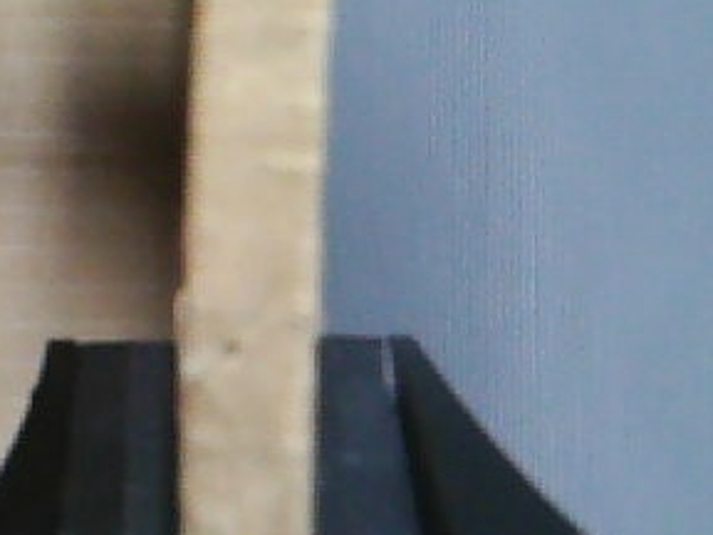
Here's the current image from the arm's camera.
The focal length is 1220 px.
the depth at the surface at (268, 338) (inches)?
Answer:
3
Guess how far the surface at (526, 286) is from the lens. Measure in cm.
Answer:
37
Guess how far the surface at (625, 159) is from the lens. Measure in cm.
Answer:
37
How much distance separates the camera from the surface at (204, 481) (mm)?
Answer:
75
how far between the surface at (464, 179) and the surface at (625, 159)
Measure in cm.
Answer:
5
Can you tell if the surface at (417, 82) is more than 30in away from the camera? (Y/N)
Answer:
N
